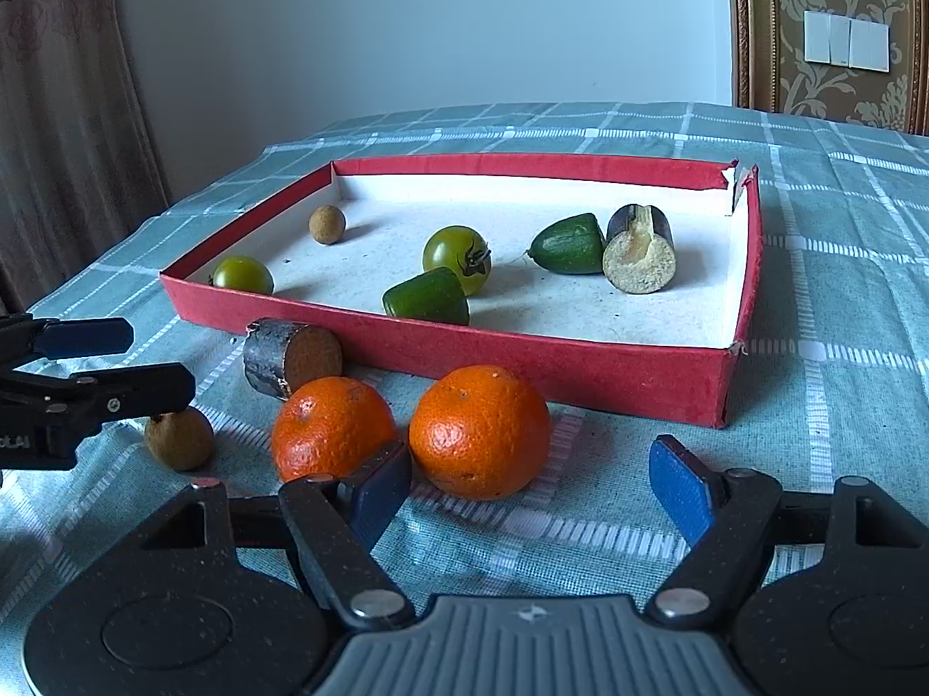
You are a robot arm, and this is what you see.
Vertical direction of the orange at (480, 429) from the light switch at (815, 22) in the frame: down
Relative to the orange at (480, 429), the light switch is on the right in the image.
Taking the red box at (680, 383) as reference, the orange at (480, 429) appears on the left side in the photo.
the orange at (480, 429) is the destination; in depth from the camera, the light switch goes closer
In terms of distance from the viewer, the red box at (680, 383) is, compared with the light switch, closer.
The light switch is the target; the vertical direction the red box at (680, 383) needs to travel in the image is up.
